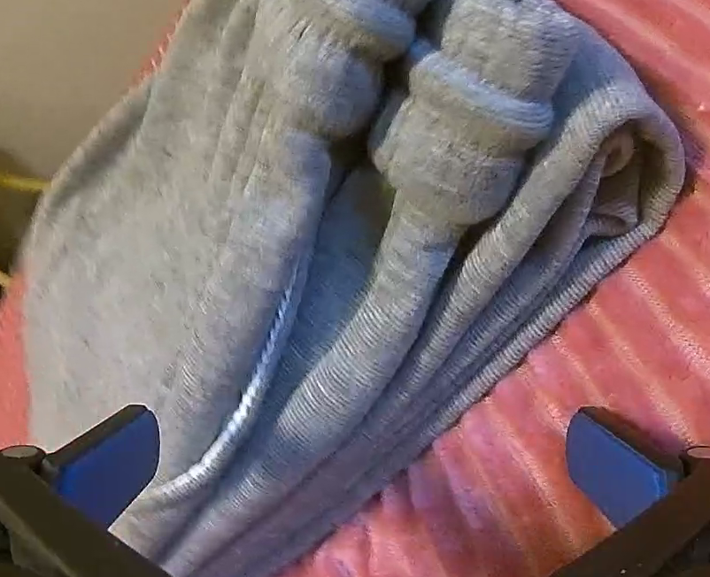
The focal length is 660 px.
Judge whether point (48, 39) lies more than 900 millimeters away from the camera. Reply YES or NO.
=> YES
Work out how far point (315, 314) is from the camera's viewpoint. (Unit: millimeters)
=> roughly 166 millimeters
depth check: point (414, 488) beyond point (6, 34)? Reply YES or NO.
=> NO
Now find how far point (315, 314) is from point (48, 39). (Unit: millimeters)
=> roughly 1887 millimeters
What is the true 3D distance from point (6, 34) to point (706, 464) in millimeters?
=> roughly 2011 millimeters
